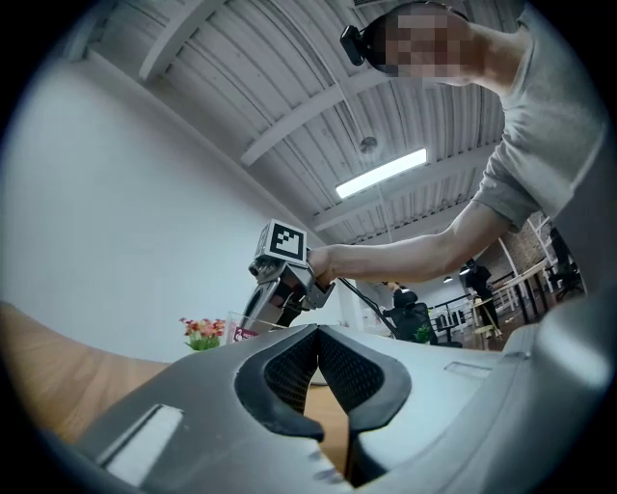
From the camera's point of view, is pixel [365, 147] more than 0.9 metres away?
yep
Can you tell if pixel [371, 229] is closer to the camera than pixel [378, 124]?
nope
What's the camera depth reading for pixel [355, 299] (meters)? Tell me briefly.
2.94 metres.
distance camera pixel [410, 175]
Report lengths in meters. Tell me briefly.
About 1.98 metres from the camera.
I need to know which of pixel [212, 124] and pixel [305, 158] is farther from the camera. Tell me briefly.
It would be pixel [305, 158].
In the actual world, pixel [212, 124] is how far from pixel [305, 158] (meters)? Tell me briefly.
It comes to 1.25 metres.
